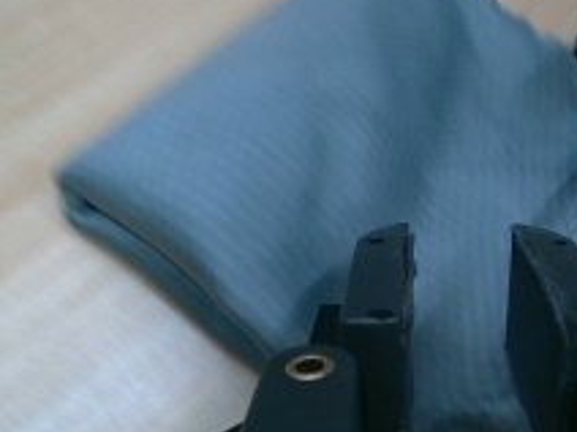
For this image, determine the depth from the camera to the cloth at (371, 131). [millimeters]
118
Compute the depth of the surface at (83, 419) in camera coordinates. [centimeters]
11.6
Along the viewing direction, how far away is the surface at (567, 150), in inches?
4.9
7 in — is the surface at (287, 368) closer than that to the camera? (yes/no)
Yes
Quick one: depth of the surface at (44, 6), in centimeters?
17.4
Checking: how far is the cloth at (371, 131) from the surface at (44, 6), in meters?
0.104
